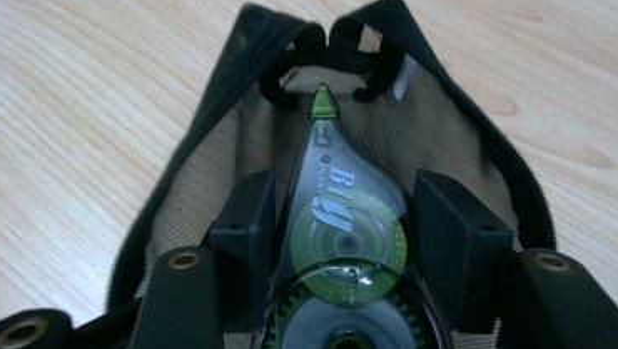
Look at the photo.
Camera distance of the correction tape dispenser at 339,259?
A. 3.8 cm
B. 7.7 cm

B.

i need the depth for the spot at 57,179
A. 17.7 cm
B. 38.5 cm

A.

which of the spot at 450,0 and the spot at 119,339 does the camera see from farther away
A. the spot at 119,339
B. the spot at 450,0

B.

Tell me the distance from the viewpoint to the spot at 418,146.
A. 18.0 cm
B. 8.7 cm

A.

Could you check if the spot at 486,296 is closer to the camera than 10 cm?
A. Yes
B. No

A.

